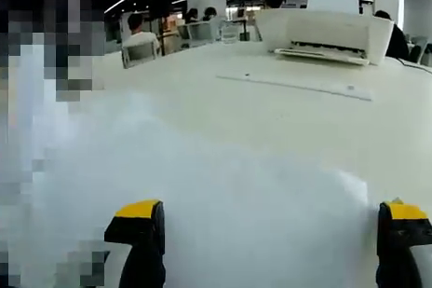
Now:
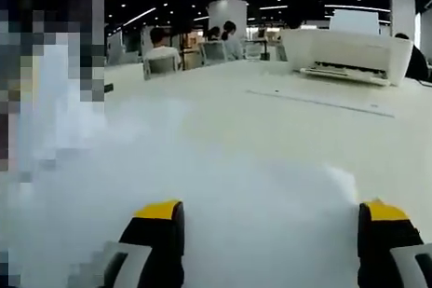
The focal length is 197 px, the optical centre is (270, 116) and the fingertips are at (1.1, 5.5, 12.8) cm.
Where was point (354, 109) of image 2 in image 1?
[331, 92]
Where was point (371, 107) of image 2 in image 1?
[347, 89]
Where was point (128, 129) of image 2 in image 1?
[106, 123]
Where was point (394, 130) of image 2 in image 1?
[375, 114]
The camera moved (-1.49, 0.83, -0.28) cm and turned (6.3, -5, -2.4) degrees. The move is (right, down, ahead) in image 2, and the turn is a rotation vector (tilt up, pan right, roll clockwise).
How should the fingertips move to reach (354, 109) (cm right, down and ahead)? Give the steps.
Same point in image 1: (331, 92)
Lens distortion: small
Without the rotation = (331, 92) rotated by (-6.3, 5, 2.4) degrees = (350, 116)
Parallax in y = 116 - 109 = 7 px, too small to triangulate
Estimated depth ≈ 30.8 cm
Right of the camera ≈ 14.0 cm
Down from the camera ≈ -1.1 cm
From the fingertips = (right, down, depth) - fingertips = (14.0, -1.1, 30.8) - (1.1, 5.5, 12.8) = (12.9, -6.6, 18.0) cm
Between the fingers? no
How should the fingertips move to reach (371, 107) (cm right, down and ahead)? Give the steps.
Same point in image 1: (347, 89)
Lens distortion: too large to triangulate
Estimated depth ≈ 31.6 cm
Right of the camera ≈ 17.7 cm
Down from the camera ≈ -1.5 cm
From the fingertips = (right, down, depth) - fingertips = (17.7, -1.5, 31.6) - (1.1, 5.5, 12.8) = (16.6, -7.0, 18.8) cm
Between the fingers? no
